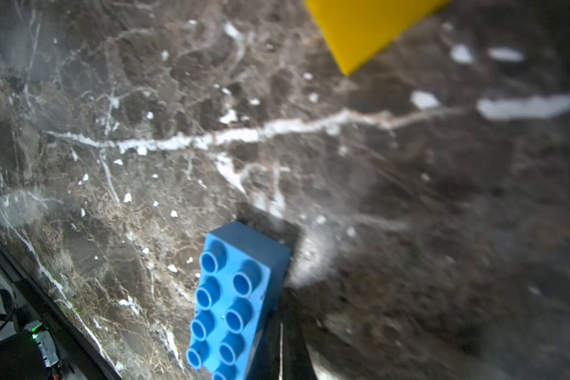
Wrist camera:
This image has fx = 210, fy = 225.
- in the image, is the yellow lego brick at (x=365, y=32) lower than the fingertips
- no
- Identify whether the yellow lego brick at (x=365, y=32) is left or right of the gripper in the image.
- right
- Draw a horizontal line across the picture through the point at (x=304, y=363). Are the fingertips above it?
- yes
